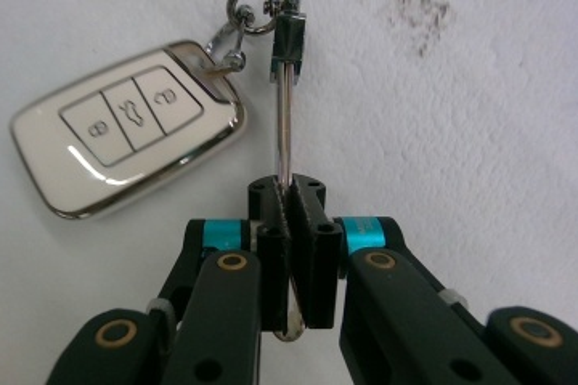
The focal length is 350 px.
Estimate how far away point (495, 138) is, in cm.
11.8
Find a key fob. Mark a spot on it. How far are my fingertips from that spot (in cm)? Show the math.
Where the fingertips would meet: pixel (274, 212), depth: about 11.2 cm
Key fob: pixel (126, 130), depth: about 11.4 cm
Forward = object depth - fingertip depth = 11.4 - 11.2 = 0.2 cm
Right of the fingertips: about -4.8 cm
Down from the fingertips: about -2.7 cm
Distance = sqrt(forward^2 + right^2 + down^2) = sqrt(0.2^2 + (-4.8)^2 + (-2.7)^2) = 5.5 cm
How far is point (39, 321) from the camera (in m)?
0.118
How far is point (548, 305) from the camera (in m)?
0.116
